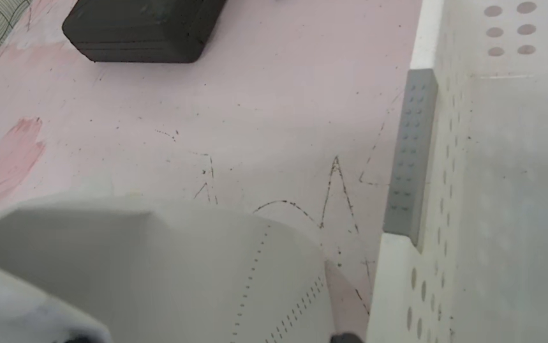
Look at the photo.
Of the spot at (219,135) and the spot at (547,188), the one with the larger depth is the spot at (219,135).
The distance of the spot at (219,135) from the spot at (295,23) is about 4.8 inches.
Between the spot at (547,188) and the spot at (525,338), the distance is 2.9 inches.
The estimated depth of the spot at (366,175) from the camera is 12.0 inches.
